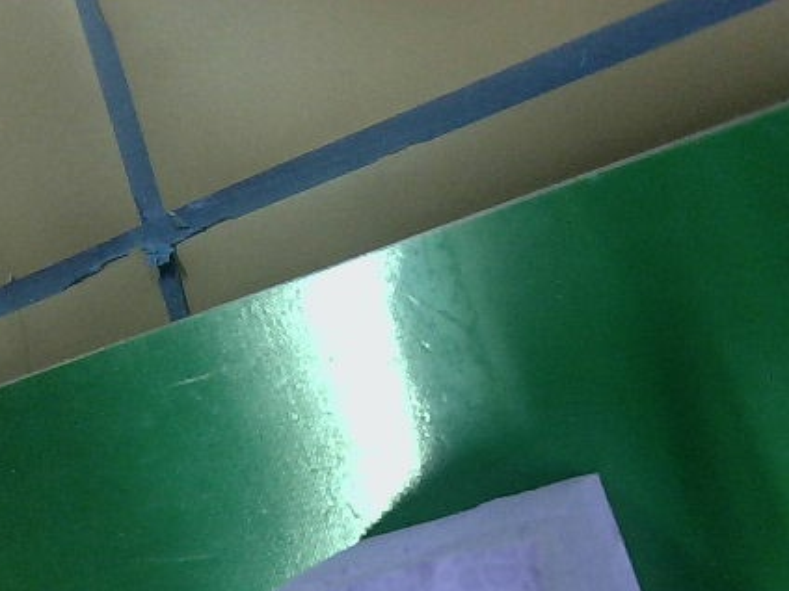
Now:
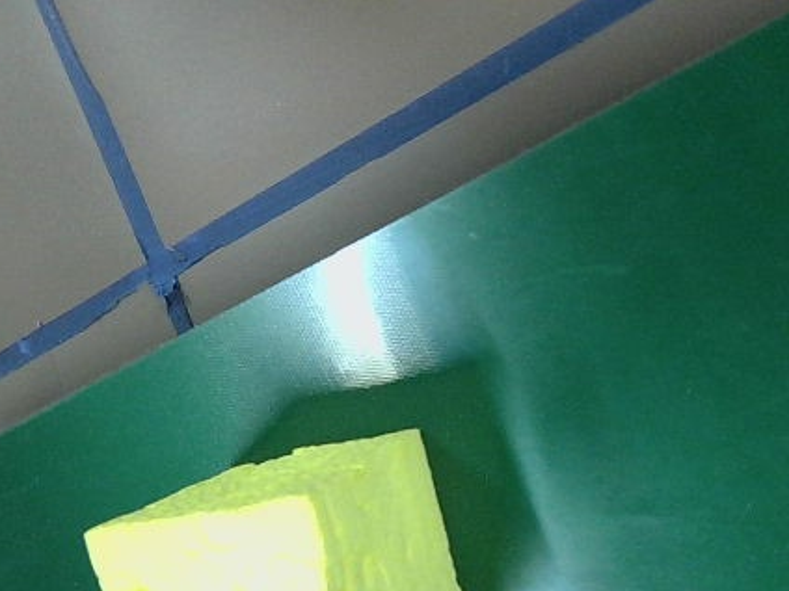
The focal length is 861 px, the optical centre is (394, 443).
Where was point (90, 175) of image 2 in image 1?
[88, 118]
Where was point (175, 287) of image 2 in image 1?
[172, 257]
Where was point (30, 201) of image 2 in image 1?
[16, 139]
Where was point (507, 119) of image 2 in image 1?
[577, 118]
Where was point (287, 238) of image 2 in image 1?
[308, 219]
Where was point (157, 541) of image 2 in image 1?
moved
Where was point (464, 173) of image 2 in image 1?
[520, 172]
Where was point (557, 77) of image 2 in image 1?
[641, 77]
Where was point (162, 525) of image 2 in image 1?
moved
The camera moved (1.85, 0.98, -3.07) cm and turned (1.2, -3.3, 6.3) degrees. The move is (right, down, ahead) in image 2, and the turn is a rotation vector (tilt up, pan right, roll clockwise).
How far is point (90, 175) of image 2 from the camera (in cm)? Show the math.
In image 1: (88, 118)
Lens distortion: small
Corrected for the turn = (88, 118) rotated by (-1.2, 3.3, -6.3) degrees = (113, 176)
Disparity in x = 113 - 90 = 23 px
Pixels from centre = 113 - 394 = -281 px
Depth = (focal length × move right - pixels from centre × move ahead) / disparity = (861 × 1.85 - (-281) × (-3.07)) / 23 = (1592.85 - 862.67) / 23 = 730.18 / 23 = 31.7 cm
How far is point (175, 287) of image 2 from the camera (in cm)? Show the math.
In image 1: (172, 257)
Lens distortion: small
Corrected for the turn = (172, 257) rotated by (-1.2, 3.3, -6.3) degrees = (207, 300)
Disparity in x = 207 - 175 = 32 px
Pixels from centre = 207 - 394 = -187 px
Depth = (focal length × move right - pixels from centre × move ahead) / disparity = (861 × 1.85 - (-187) × (-3.07)) / 32 = (1592.85 - 574.09) / 32 = 1018.76 / 32 = 31.8 cm
